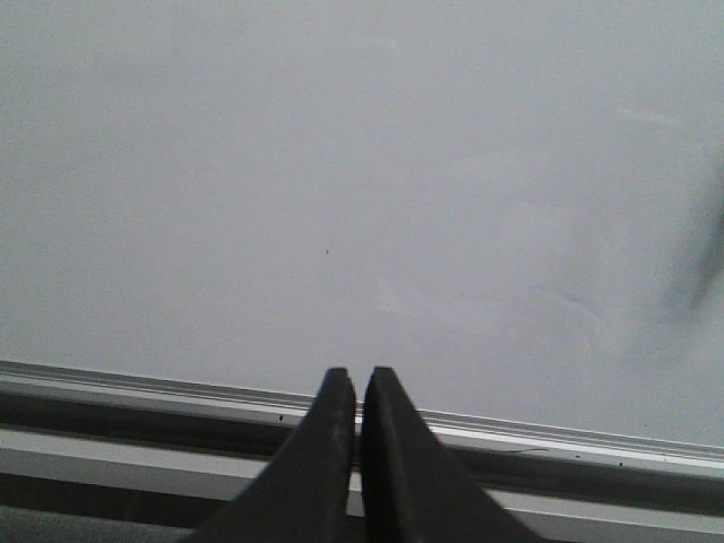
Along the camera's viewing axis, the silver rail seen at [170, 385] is 11.9 inches out.
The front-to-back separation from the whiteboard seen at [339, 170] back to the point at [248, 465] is 2.0 inches.
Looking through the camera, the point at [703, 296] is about 11.1 inches away.
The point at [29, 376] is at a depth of 11.9 inches.
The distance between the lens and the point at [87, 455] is 12.0 inches.
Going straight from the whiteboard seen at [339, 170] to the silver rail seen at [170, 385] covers 5.9 inches.
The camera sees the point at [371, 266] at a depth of 11.0 inches.
